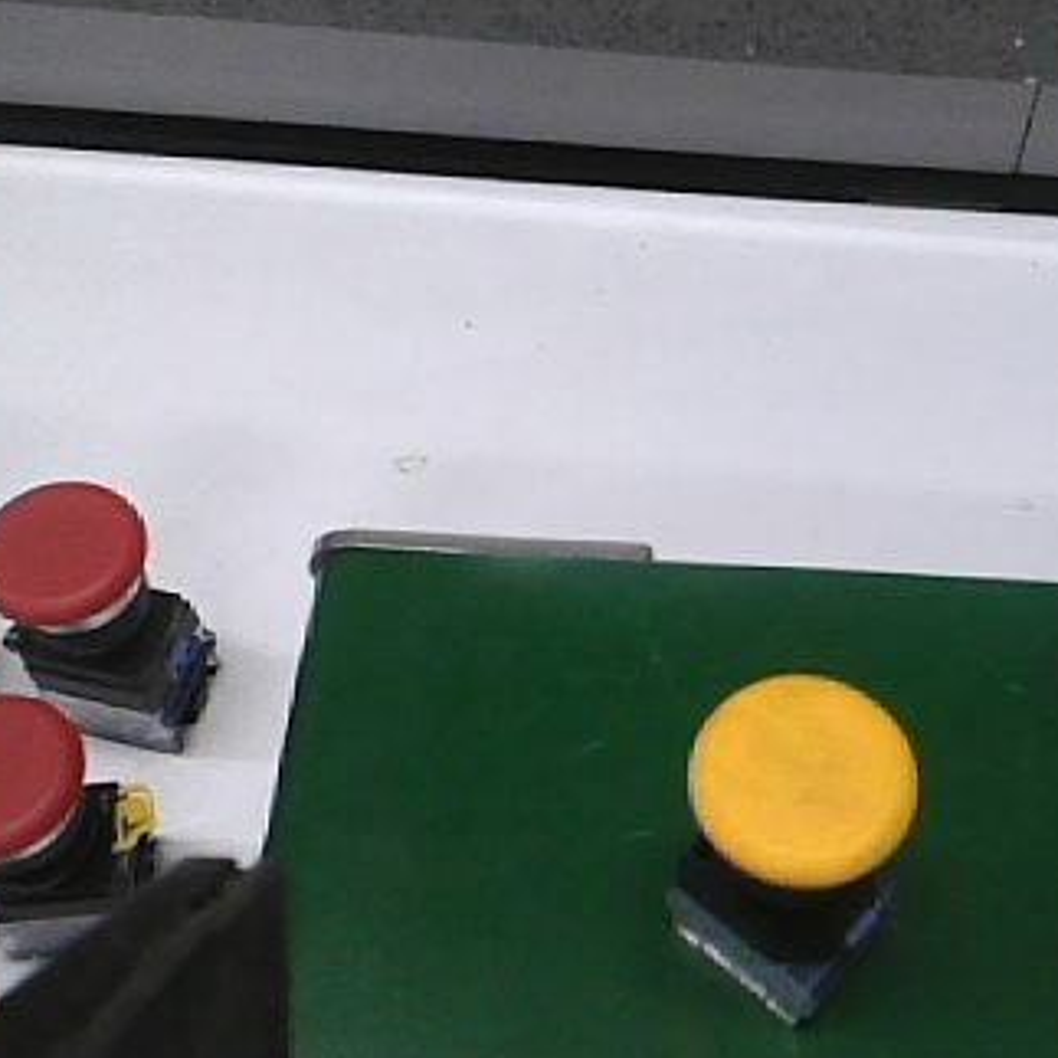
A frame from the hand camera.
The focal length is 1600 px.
Input: Rotate this image 180 degrees: would the yellow button near x=800, y=768 then appear higher than the red-capped button near x=57, y=555?
Output: Yes.
Input: Leave the rightmost of the two items and take the other. Which one gets taken, the yellow button near x=800, y=768 or the red-capped button near x=57, y=555?
Output: The red-capped button.
Input: Which of the yellow button near x=800, y=768 or the red-capped button near x=57, y=555 has the larger y coordinate if y increases downward in the image?
Output: The yellow button.
Input: To increase the gap between the yellow button near x=800, y=768 and the red-capped button near x=57, y=555 by moving only the yellow button near x=800, y=768, do I sweep it left or right in the image?
Output: Right.
